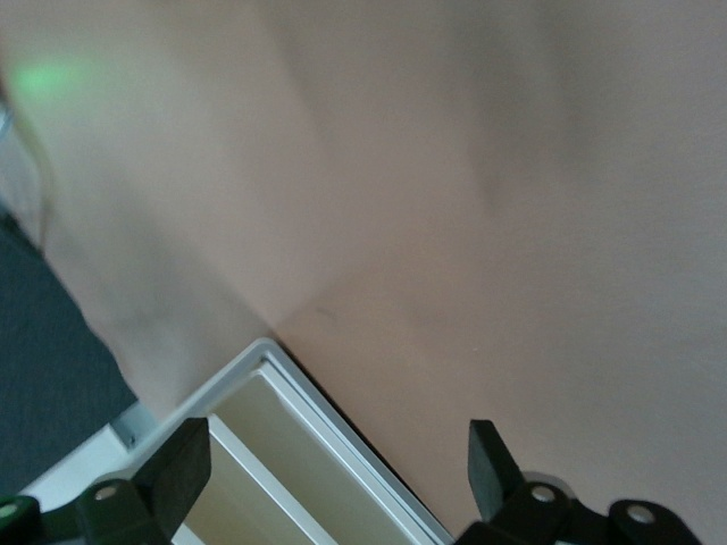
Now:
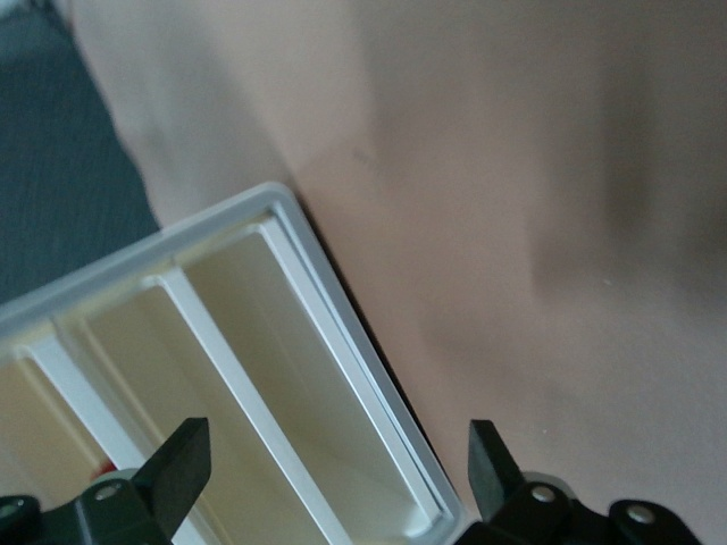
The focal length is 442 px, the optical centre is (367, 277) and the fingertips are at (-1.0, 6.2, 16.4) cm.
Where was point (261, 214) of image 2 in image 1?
[258, 362]
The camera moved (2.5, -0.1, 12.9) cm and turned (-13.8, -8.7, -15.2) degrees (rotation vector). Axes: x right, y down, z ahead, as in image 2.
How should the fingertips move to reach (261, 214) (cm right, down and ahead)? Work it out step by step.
Same point in image 1: (258, 362)
Lens distortion: small
With the camera's turn undone = (258, 362) rotated by (13.8, 8.7, 15.2) degrees = (324, 233)
Disparity in x = 324 − 261 = 63 px
Pixels from centre = 324 − 367 = -43 px
Depth = (focal length × move right − pixels from centre × move ahead) ÷ disparity = (442 × 2.5 − (-43) × 12.9) ÷ 63 = (1105 − (-554.7)) ÷ 63 = 1659.7 ÷ 63 = 26.3 cm
Right of the camera = (x − centre x) × depth ÷ focal length = (261 − 367) × 26.3 ÷ 442 = -6.3 cm
Down from the camera = (y − centre y) × depth ÷ focal length = (214 − 277) × 26.3 ÷ 442 = -3.7 cm
Offset = (right, down, depth) − fingertips = (-6.3, -3.7, 26.3) − (-1.0, 6.2, 16.4) = (-5.3, -9.9, 9.9) cm
Would the fingertips close on that exact spot? no
